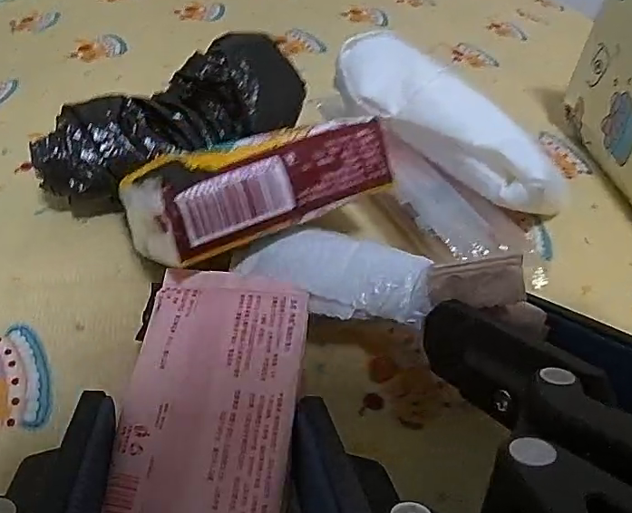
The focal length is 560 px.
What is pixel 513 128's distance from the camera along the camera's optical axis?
180 millimetres

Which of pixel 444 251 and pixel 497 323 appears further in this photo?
pixel 444 251

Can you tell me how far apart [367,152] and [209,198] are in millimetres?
47

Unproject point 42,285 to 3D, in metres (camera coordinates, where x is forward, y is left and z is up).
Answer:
(0.159, 0.085, -0.009)

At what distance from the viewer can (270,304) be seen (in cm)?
13.7

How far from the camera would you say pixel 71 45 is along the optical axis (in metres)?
0.296

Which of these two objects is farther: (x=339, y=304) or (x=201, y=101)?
(x=201, y=101)

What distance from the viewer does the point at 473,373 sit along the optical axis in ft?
0.365

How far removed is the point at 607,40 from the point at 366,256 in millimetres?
191

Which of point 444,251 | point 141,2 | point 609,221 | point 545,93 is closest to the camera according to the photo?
point 444,251

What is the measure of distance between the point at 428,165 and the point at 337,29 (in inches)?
7.95

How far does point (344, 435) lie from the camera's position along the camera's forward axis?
0.452 feet

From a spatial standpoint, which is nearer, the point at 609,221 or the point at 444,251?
the point at 444,251

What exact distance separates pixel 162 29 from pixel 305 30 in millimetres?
90

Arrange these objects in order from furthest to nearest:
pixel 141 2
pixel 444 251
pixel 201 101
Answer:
pixel 141 2, pixel 201 101, pixel 444 251

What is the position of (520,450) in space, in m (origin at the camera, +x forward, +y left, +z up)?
(0.071, -0.029, -0.026)

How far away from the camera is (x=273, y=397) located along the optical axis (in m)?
0.120

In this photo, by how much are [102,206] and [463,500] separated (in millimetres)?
153

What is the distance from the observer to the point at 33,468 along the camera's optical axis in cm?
8.6

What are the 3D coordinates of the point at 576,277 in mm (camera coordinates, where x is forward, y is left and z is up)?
(196, -100, -8)

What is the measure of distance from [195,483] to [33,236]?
11.5 cm

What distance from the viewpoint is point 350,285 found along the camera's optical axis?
14.4cm

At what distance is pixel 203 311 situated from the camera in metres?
0.133
